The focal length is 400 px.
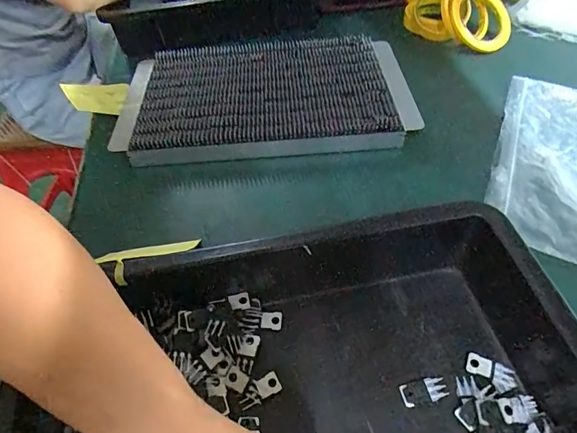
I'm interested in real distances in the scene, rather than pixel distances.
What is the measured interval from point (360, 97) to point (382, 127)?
0.203ft

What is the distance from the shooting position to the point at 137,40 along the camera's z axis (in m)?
0.716

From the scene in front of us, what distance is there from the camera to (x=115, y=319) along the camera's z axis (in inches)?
9.42

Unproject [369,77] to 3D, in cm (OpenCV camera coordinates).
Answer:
(11.2, -19.1, 55.2)

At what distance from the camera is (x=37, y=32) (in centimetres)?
78.3

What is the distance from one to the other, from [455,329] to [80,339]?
277 mm

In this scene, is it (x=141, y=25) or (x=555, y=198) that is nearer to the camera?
(x=555, y=198)

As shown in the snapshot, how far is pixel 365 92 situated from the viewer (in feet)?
1.726

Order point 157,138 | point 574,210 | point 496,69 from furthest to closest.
point 496,69 → point 157,138 → point 574,210

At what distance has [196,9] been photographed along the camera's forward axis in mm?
667

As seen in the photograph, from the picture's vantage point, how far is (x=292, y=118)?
0.498 meters

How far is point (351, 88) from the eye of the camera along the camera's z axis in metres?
0.534

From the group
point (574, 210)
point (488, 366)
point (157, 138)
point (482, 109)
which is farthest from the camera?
point (482, 109)

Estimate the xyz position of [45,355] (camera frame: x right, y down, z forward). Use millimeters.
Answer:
(-132, 75, 217)

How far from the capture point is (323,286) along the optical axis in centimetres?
35.4

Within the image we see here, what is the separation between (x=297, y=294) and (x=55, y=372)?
0.192 meters

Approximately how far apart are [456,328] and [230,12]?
638 millimetres

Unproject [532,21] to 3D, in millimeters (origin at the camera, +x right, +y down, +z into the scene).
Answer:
(423, -339, 703)

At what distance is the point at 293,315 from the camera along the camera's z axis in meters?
0.346

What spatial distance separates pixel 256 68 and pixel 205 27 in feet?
0.725

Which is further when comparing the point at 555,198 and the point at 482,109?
the point at 482,109

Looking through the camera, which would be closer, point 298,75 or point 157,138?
point 157,138

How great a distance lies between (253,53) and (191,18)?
17.3cm
